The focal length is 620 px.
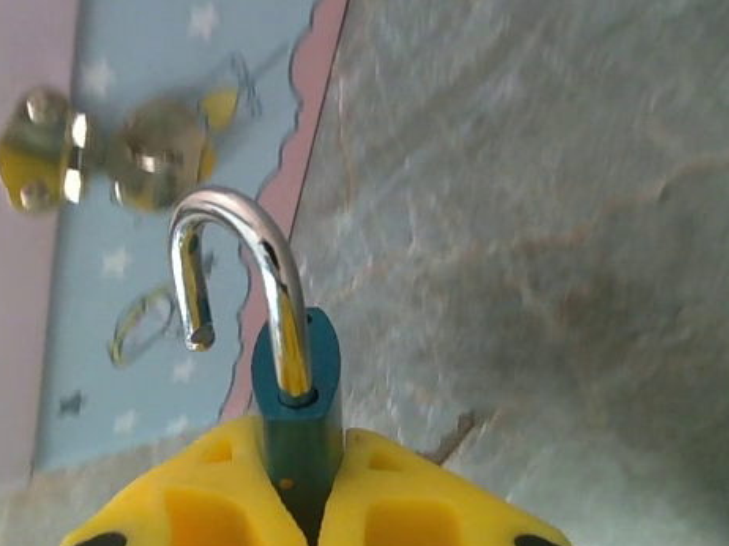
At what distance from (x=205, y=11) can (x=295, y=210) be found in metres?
0.056

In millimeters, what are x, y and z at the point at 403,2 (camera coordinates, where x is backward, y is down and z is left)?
(-123, -55, -8)

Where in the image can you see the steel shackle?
(235, 226)

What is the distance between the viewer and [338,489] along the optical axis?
2.96 inches

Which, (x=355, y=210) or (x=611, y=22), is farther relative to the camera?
(x=355, y=210)

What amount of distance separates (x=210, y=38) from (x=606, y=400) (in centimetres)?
9.6

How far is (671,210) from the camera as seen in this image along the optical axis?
92 mm

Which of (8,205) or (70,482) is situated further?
(70,482)

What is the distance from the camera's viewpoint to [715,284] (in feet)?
0.291

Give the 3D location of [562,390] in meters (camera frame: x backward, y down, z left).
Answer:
(-0.107, 0.020, -0.033)

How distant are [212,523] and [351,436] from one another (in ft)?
0.079

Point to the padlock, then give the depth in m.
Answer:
(294,381), 0.074 m

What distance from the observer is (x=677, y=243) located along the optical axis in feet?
0.300

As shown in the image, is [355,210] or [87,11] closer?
[87,11]

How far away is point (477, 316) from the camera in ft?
0.387

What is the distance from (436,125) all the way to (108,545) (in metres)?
0.090

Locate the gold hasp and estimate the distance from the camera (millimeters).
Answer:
[115,152], 112 millimeters

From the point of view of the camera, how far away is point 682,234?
0.091m

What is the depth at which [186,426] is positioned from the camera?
0.545 feet

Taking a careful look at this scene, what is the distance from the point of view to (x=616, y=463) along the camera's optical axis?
0.102 meters
